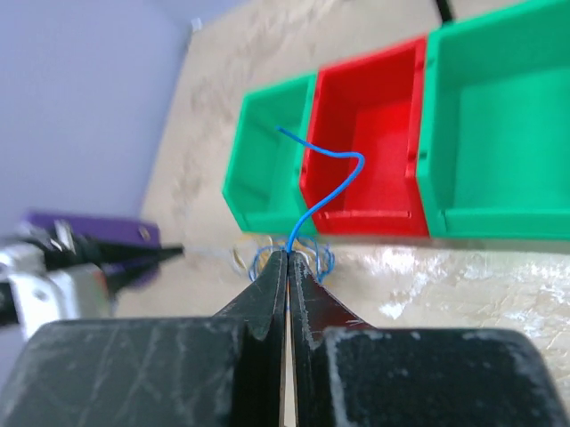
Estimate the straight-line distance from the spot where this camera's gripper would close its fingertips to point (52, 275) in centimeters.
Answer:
15.2

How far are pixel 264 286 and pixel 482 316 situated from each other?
0.862 ft

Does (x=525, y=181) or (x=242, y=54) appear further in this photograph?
(x=242, y=54)

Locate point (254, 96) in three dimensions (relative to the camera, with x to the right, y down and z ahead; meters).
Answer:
(-0.049, -0.158, 0.451)

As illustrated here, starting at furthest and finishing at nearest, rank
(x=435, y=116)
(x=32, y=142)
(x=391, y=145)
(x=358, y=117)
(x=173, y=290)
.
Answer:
1. (x=32, y=142)
2. (x=173, y=290)
3. (x=358, y=117)
4. (x=391, y=145)
5. (x=435, y=116)

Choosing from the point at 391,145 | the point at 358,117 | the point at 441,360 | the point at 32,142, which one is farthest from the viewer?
the point at 32,142

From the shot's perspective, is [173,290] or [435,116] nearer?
[435,116]

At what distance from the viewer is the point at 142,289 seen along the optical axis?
628 mm

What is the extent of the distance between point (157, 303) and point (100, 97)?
0.446m

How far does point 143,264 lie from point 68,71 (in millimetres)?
561

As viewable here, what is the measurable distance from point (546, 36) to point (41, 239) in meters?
0.426

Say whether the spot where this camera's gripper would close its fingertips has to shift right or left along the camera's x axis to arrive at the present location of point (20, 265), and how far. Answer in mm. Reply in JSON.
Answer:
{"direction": "left", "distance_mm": 156}

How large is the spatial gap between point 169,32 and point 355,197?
0.715m

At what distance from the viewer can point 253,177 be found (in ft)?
1.523

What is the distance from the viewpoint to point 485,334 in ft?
0.108

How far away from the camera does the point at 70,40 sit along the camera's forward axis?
0.675 m

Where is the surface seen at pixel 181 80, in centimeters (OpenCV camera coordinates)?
(-24.8, -31.0, 78.0)

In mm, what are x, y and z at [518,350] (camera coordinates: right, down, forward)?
(21, 12, 32)

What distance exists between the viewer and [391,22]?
448mm

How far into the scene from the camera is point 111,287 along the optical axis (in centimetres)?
27.9

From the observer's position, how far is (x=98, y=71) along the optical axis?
0.713 metres

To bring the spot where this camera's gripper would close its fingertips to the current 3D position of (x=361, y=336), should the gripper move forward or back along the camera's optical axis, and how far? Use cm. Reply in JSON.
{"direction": "back", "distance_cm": 11.7}

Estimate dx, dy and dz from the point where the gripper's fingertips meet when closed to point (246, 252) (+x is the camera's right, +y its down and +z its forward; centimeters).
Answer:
(-6.3, 2.9, 34.3)

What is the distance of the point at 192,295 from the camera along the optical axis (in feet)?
1.766

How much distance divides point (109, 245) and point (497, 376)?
0.314m

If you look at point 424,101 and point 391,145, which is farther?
point 391,145

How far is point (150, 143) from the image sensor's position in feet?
2.604
